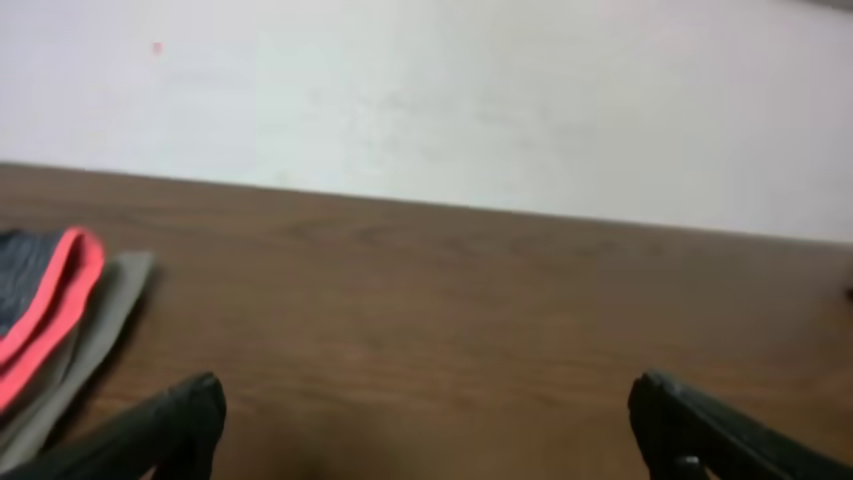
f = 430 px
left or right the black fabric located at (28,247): Left
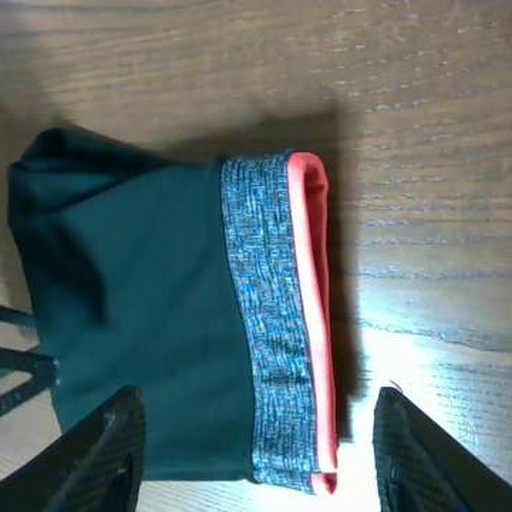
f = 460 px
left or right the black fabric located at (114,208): Left
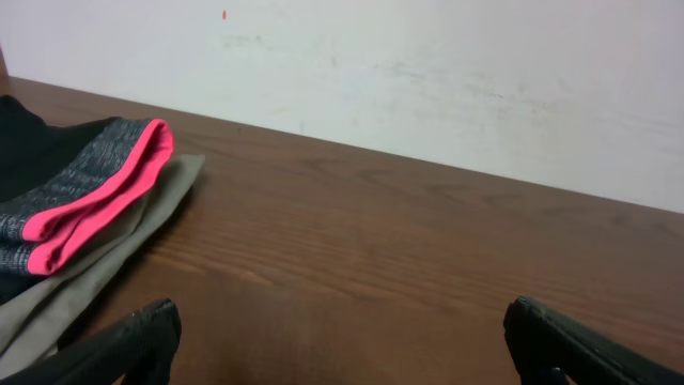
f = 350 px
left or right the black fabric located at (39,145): Left
